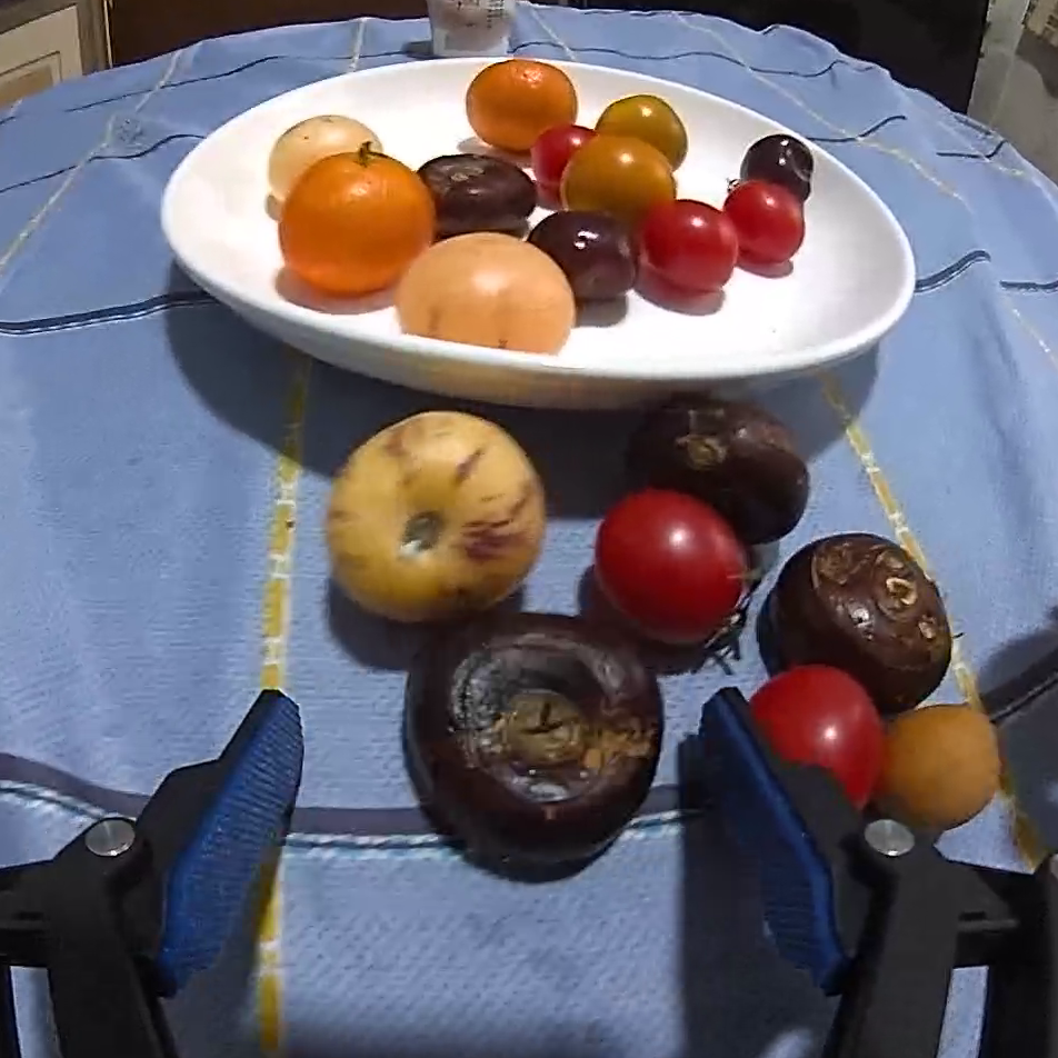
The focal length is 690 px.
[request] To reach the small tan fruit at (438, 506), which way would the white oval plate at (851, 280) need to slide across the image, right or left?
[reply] left
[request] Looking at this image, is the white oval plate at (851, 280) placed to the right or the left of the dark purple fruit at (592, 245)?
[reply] right
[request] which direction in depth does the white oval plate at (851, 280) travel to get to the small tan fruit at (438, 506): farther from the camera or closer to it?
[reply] closer
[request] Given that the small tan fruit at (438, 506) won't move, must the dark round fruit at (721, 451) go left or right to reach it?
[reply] left
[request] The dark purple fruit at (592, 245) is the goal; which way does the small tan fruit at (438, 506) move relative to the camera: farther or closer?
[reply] farther
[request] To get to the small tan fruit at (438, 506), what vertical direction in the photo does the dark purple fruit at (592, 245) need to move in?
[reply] down
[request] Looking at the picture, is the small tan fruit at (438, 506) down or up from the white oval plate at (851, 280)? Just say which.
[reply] down
